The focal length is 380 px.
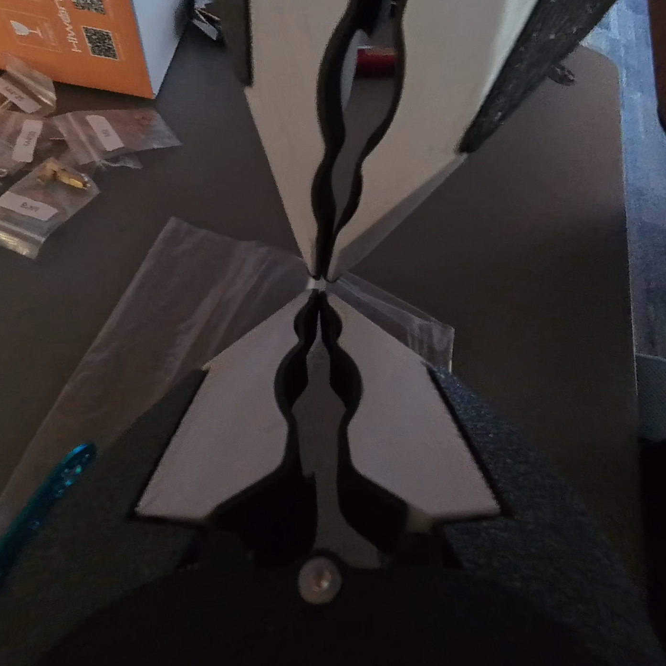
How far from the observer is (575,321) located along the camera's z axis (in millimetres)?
243

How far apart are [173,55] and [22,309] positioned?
222 mm

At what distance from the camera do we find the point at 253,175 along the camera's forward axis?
0.802ft

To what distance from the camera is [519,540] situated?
0.200 feet

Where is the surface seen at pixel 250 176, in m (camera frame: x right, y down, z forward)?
(-0.053, -0.100, 0.244)

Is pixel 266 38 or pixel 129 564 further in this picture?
pixel 266 38

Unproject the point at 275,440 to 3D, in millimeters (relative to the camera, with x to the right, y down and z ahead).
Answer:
(-11, 21, 76)

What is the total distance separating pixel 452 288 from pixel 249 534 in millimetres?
198

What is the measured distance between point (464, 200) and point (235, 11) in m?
0.218

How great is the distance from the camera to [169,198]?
0.224 m

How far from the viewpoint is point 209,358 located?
18.7 centimetres

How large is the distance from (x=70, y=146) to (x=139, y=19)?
83 mm

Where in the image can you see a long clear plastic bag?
(174, 319)

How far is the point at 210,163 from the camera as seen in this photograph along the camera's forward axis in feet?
0.794

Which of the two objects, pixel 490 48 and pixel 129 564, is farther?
pixel 490 48

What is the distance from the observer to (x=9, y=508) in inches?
5.71

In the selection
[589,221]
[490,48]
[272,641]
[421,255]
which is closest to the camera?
[272,641]

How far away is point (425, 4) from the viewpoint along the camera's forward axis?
0.079 m
